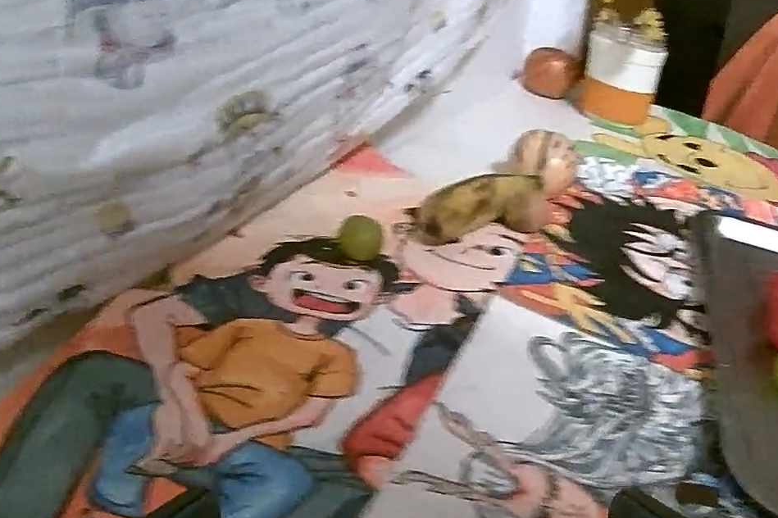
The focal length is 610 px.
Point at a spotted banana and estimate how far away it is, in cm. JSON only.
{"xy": [479, 209], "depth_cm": 36.7}
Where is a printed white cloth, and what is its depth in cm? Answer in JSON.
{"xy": [81, 24], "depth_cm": 17.0}
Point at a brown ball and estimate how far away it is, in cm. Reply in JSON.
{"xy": [550, 71], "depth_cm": 62.7}
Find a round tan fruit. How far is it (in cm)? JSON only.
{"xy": [544, 157], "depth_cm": 40.0}
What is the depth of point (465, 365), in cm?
27.0
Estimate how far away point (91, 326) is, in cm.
25.0
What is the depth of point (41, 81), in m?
0.167
